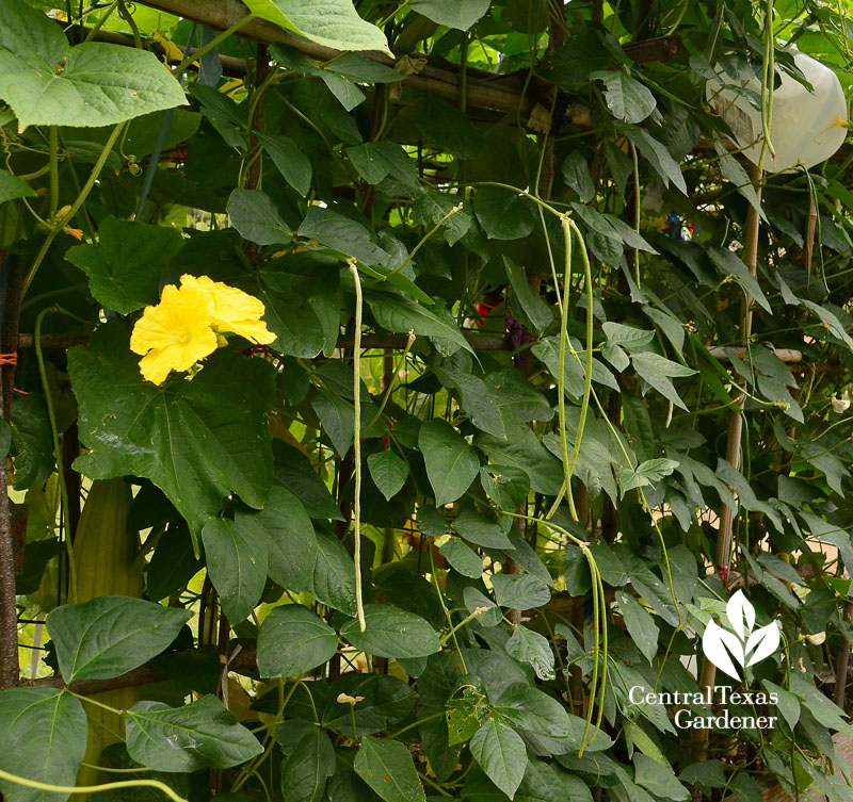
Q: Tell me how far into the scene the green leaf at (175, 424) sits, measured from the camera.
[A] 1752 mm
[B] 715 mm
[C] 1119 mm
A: [C]
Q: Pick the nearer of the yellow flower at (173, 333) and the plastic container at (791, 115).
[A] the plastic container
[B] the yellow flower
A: [B]
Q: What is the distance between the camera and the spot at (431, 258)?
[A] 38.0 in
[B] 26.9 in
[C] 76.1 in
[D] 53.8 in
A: [D]
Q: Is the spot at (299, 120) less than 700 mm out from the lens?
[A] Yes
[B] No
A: [B]
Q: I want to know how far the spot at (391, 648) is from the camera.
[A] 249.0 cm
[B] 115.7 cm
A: [B]
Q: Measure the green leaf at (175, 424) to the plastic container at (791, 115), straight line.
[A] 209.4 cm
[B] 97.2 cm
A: [B]
